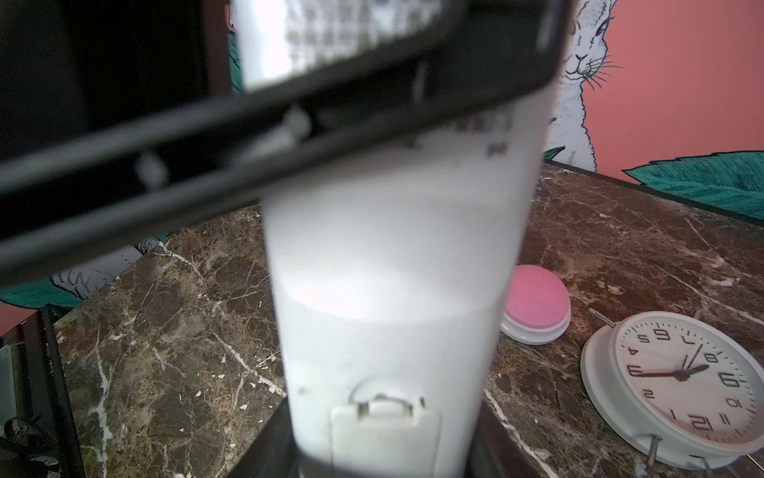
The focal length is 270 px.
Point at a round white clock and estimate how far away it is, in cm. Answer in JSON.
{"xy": [672, 381], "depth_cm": 22.3}
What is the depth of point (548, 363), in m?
0.284
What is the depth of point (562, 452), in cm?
6.2
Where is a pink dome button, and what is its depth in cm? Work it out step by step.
Pixel: (537, 307)
Edge pixels: (529, 343), (548, 271)
Apparent span = sqrt((548 - 529)^2 + (343 - 271)^2) = 74 px
Actual span ≈ 7.9 cm
Distance from the camera = focal length * actual span / apparent span = 270 * 7.9 / 74 = 28.8 cm
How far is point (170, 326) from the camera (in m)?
0.404
